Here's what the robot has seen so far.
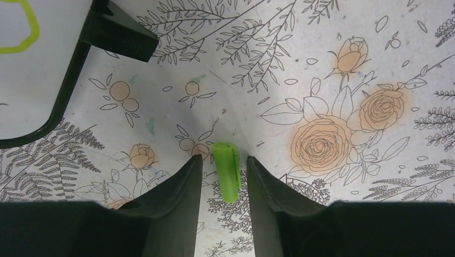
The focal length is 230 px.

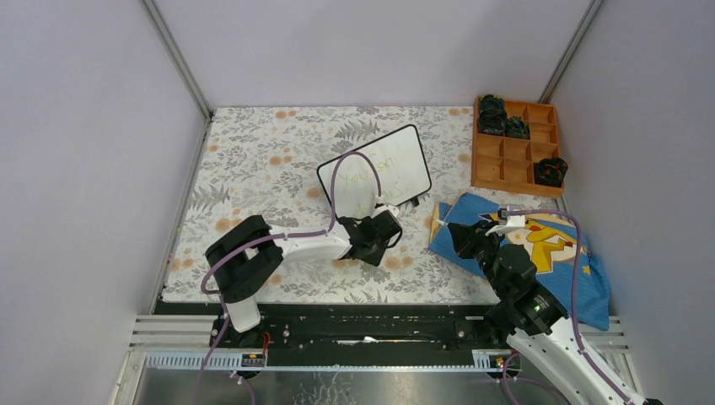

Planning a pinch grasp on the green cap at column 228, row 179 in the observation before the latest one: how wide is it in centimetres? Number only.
1.4
